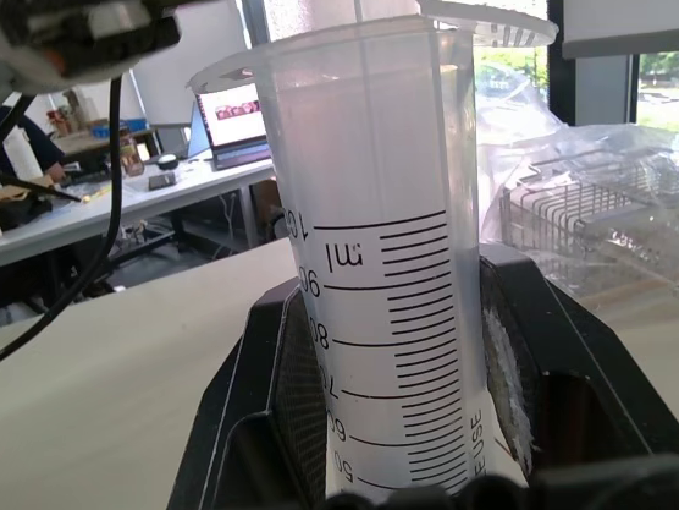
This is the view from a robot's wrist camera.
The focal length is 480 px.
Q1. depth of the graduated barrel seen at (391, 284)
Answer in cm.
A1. 7.4

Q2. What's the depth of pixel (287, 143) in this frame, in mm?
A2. 76

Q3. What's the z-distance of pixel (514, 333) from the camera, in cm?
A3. 6.6

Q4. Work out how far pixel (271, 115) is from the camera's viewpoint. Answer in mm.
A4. 76

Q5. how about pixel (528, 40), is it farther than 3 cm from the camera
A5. yes

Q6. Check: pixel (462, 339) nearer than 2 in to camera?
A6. no

